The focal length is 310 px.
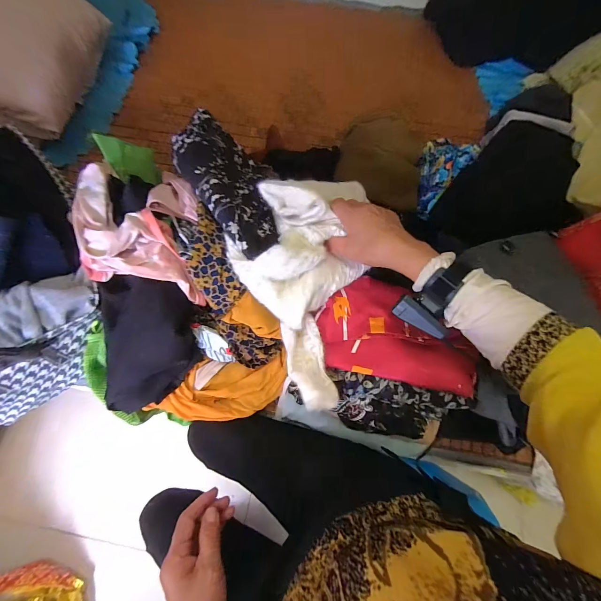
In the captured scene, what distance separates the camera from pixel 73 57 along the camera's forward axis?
77.7 centimetres

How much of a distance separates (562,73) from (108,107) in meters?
1.255

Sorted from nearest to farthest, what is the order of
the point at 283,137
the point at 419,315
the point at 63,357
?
the point at 419,315 < the point at 63,357 < the point at 283,137

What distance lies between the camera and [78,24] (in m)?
0.794

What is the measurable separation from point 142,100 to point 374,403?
997mm

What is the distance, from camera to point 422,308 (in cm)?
38.5

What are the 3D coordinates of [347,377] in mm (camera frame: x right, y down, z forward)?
(63, 104, 424)

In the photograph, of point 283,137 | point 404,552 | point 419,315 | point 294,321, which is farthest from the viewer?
point 283,137

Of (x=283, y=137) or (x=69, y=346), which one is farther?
(x=283, y=137)

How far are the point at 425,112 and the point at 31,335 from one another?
1.029 m

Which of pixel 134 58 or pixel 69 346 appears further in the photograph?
pixel 134 58

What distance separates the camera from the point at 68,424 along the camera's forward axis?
108.6cm

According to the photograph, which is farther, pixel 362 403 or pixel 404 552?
pixel 362 403

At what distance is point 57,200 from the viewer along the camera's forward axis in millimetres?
522

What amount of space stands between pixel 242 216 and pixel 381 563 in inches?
15.78

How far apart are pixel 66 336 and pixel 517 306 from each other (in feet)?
1.893

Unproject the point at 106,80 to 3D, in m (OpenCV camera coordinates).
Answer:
(-0.567, -0.645, 0.916)

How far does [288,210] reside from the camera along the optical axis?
44.1 cm

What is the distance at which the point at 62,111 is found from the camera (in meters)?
0.745

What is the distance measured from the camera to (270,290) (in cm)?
42.0

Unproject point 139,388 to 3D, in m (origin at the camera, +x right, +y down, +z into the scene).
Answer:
(-0.225, 0.122, 0.436)

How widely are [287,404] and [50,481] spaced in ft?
3.361

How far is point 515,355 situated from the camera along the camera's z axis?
0.322 m
